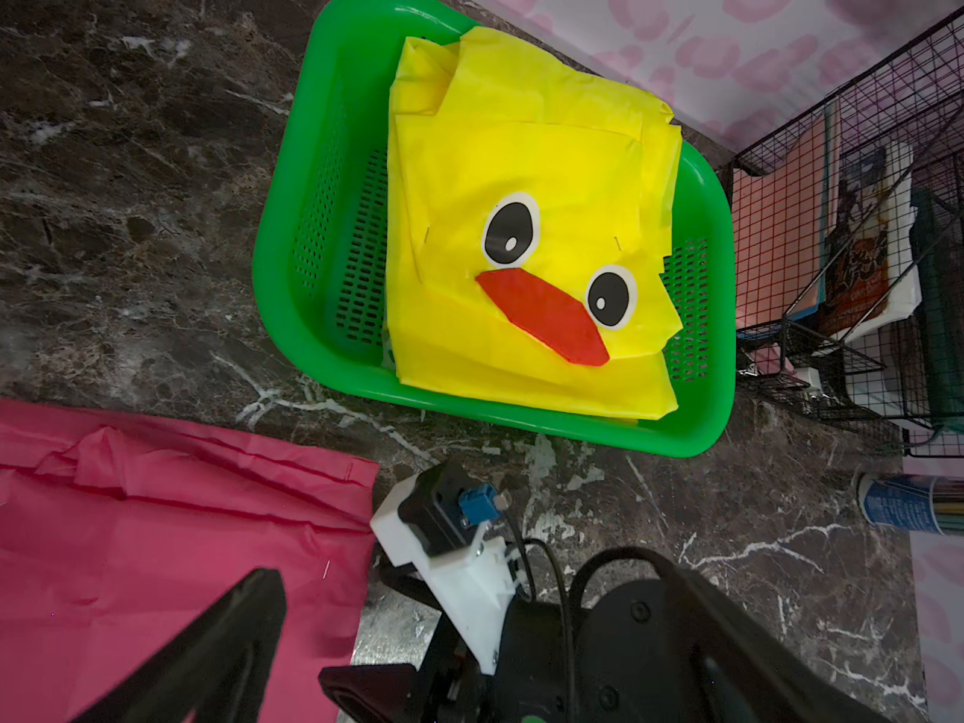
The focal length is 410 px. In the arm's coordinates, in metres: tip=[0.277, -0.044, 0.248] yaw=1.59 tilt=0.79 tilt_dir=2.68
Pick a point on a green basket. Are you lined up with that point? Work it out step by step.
Green basket: pixel (282, 219)
Going straight down, the gripper lands at: (395, 533)
Error right in the image ≈ -0.053 m
Error up in the image ≈ 0.150 m
Image right, in the arm's axes = (cos(yaw), sin(yaw)) = (cos(1.59), sin(1.59)) = (-0.019, 1.000)
Image up, in the arm's axes = (-sin(yaw), cos(yaw)) = (-1.000, -0.019)
Move = error right × image right + error up × image up = -0.053 × (-0.019, 1.000) + 0.150 × (-1.000, -0.019) = (-0.149, -0.056) m
Goal = tip + move = (0.277, -0.044) + (-0.149, -0.056) = (0.128, -0.100) m
Distance to move = √((-0.149)² + (-0.056)²) = 0.159 m
Lined up (within 0.02 m)? 0.159 ≥ 0.02, so no
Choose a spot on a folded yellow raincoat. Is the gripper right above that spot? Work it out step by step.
Folded yellow raincoat: pixel (532, 219)
Going straight down, the gripper lands at: (395, 533)
Error right in the image ≈ 0.121 m
Error up in the image ≈ 0.199 m
Image right, in the arm's axes = (cos(yaw), sin(yaw)) = (cos(1.59), sin(1.59)) = (-0.019, 1.000)
Image up, in the arm's axes = (-sin(yaw), cos(yaw)) = (-1.000, -0.019)
Move = error right × image right + error up × image up = 0.121 × (-0.019, 1.000) + 0.199 × (-1.000, -0.019) = (-0.201, 0.117) m
Goal = tip + move = (0.277, -0.044) + (-0.201, 0.117) = (0.076, 0.073) m
Distance to move = √((-0.201)² + 0.117²) = 0.233 m
Lined up (within 0.02 m)? 0.233 ≥ 0.02, so no
